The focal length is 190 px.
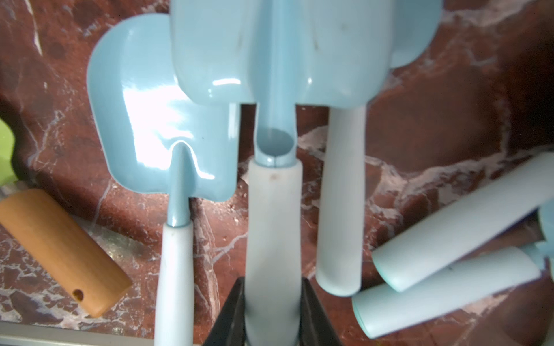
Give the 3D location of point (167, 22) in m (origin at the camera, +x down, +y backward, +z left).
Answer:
(-0.063, -0.086, 0.046)

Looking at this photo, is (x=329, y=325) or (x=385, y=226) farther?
(x=385, y=226)

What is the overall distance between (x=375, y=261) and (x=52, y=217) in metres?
0.199

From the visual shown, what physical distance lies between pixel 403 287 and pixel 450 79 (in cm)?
11.6

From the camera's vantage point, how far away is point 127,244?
0.138m

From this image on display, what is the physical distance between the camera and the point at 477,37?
10.1 centimetres

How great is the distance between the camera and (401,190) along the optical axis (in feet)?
0.416

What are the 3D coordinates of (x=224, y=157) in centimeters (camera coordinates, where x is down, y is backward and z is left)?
(-0.8, -10.7, 2.6)

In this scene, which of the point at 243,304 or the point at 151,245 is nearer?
the point at 243,304

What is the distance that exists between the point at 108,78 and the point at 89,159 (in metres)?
0.057

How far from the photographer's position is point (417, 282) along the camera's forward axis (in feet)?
0.391

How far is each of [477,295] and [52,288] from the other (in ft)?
0.977

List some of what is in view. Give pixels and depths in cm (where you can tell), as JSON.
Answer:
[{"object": "held blue shovel", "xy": [274, 195]}, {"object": "marble table", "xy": [449, 104], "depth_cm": 11.1}]

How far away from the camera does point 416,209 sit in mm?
131

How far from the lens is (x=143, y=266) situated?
0.471 ft

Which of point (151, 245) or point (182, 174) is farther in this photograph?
point (151, 245)

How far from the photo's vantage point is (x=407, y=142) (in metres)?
0.117

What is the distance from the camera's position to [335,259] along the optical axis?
0.107m
